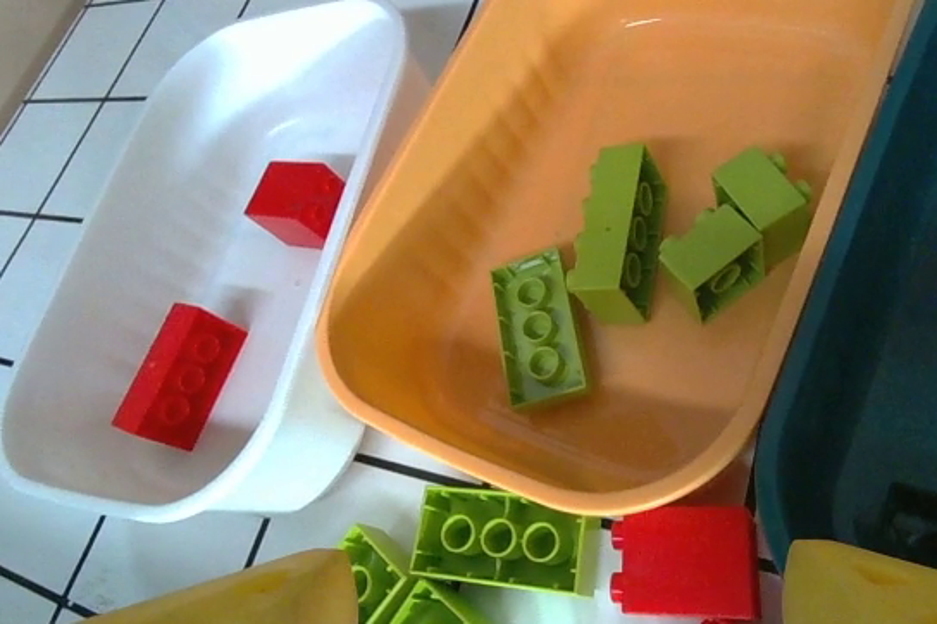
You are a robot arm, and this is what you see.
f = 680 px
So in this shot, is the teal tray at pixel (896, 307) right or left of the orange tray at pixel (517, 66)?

right

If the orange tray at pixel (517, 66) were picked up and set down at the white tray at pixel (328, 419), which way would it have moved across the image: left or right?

left

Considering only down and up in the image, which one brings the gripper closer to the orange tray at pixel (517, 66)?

up

